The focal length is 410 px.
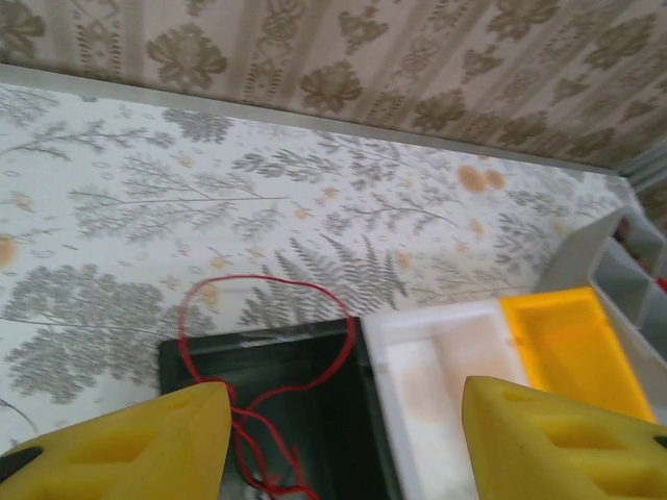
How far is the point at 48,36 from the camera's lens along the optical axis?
327 mm

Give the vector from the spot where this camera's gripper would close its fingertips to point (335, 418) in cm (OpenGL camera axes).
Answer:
(-0.3, -7.9, -18.1)

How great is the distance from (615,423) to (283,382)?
25.3cm

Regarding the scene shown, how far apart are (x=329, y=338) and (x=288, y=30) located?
272 mm

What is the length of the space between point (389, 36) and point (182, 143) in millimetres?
213

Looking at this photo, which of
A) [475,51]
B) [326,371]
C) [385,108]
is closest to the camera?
[326,371]

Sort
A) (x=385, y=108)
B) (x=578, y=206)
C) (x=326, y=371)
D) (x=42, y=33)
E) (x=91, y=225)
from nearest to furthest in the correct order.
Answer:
1. (x=326, y=371)
2. (x=91, y=225)
3. (x=42, y=33)
4. (x=385, y=108)
5. (x=578, y=206)

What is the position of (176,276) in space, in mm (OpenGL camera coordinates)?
(-119, -19, -301)

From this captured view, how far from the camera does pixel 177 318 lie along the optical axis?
0.289m

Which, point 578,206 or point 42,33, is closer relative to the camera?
point 42,33

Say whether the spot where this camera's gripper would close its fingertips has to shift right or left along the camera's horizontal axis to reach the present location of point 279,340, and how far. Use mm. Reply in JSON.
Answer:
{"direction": "left", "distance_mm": 34}

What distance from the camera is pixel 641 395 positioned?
33.1 cm

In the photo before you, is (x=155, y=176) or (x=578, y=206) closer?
(x=155, y=176)

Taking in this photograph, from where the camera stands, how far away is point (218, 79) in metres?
0.391

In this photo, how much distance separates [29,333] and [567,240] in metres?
0.542

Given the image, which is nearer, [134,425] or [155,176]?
[134,425]

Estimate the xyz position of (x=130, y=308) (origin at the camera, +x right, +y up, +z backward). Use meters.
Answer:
(-0.143, -0.040, -0.279)

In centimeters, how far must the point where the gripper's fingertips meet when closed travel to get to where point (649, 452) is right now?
5.6

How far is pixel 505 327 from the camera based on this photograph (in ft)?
0.990

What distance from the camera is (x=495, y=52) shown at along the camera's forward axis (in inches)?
16.32

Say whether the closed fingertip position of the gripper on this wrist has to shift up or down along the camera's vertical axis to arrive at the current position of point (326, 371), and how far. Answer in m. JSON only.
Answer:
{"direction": "down", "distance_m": 0.041}

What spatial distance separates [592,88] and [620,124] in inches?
4.75

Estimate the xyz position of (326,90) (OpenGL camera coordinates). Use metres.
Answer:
(-0.011, 0.169, -0.425)

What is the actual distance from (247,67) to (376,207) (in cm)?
18.3

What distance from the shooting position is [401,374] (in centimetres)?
33.7

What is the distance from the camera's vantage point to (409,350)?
35.0 cm

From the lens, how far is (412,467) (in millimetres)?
229
